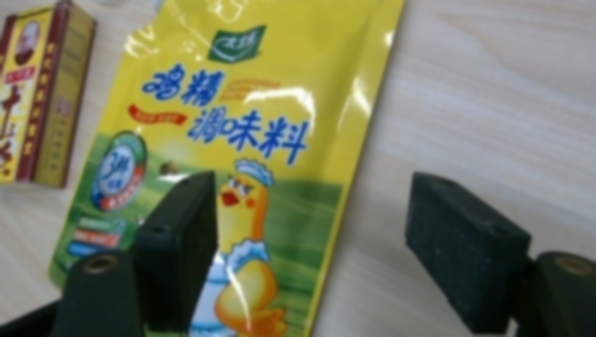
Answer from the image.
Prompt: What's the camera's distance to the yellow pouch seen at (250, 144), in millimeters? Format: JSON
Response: {"value_mm": 154}

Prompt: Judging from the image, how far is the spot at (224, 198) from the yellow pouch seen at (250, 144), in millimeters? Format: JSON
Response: {"value_mm": 26}

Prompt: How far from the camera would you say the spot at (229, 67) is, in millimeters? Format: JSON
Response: {"value_mm": 171}

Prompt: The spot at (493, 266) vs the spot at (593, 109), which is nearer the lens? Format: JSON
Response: {"value": "spot at (493, 266)"}

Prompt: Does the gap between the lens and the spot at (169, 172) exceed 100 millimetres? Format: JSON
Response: {"value": true}

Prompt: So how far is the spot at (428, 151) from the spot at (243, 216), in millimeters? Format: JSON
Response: {"value_mm": 83}

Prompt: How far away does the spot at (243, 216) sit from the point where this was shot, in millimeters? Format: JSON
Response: {"value_mm": 146}

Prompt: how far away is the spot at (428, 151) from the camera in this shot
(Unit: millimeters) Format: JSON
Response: {"value_mm": 148}

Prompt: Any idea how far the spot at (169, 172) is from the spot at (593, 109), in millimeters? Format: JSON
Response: {"value_mm": 175}

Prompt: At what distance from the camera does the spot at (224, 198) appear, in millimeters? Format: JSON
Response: {"value_mm": 149}

